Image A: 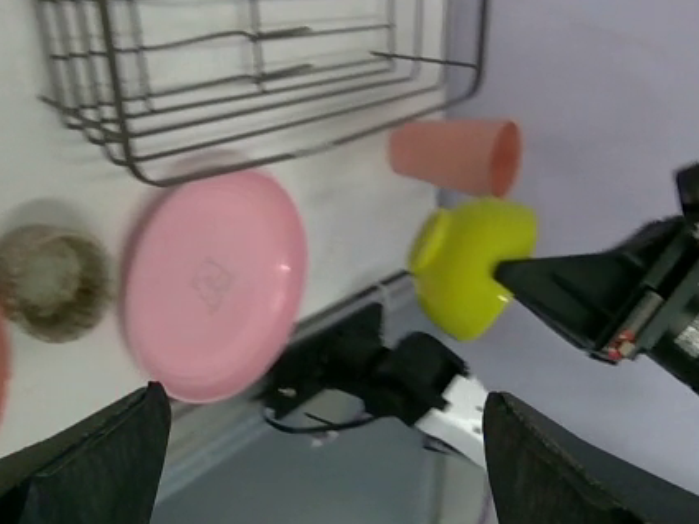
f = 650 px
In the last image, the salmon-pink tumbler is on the right.
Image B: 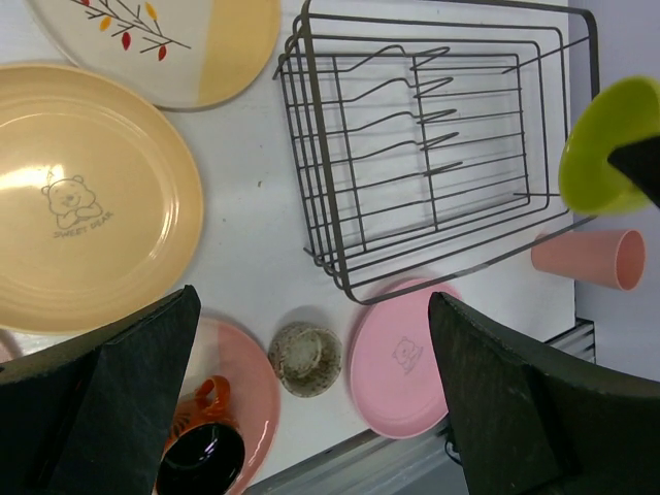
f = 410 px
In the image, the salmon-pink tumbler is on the right.
